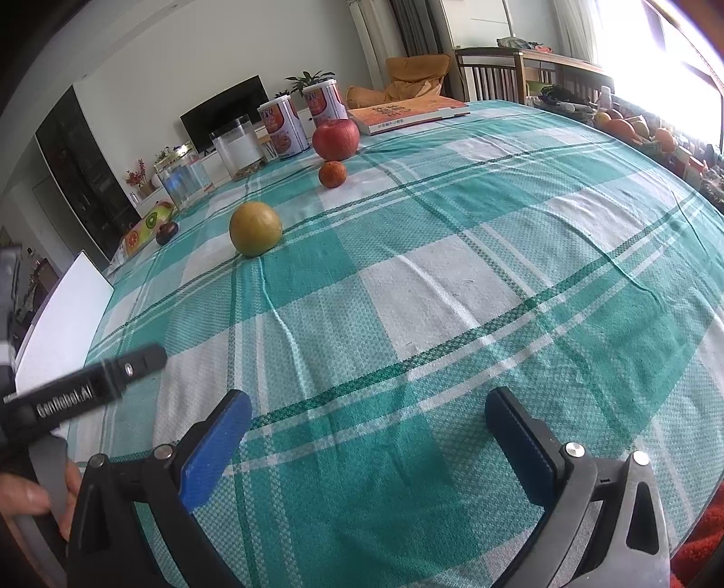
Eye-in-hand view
distance camera point 186,289
Measure in cm.
Answer: 24.2
In this picture, how far from the camera is point 538,191? Measure in cm.
Answer: 20.1
what is distance of point 439,442 to the camera
Measure in cm.
Answer: 10.5
